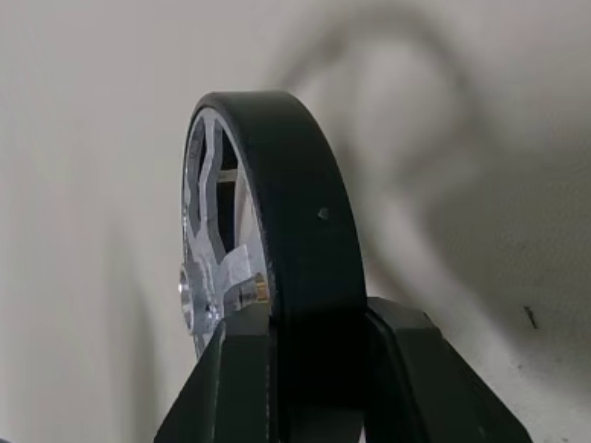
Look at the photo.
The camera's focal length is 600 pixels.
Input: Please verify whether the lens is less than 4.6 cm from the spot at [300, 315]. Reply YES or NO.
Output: NO.
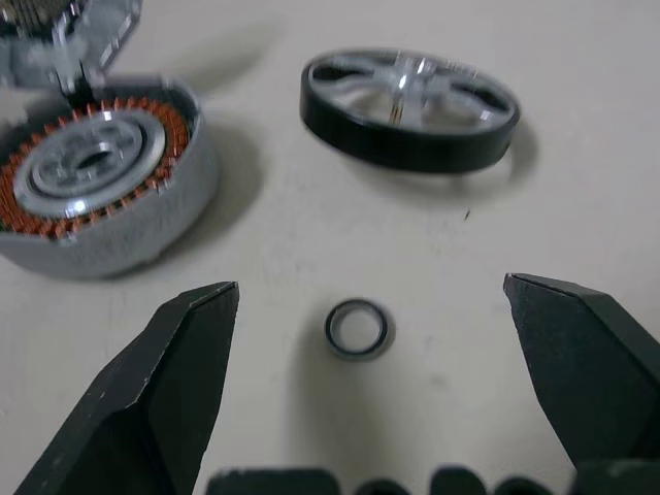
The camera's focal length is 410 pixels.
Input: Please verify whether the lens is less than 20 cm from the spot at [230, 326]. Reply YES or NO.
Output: YES.
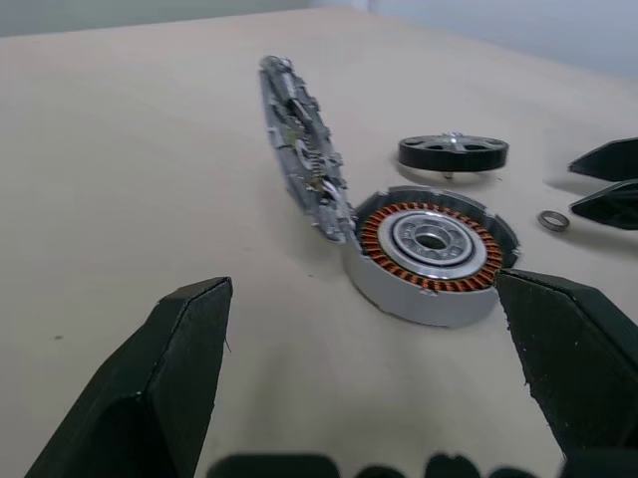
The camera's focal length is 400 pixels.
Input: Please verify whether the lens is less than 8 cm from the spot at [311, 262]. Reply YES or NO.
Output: NO.
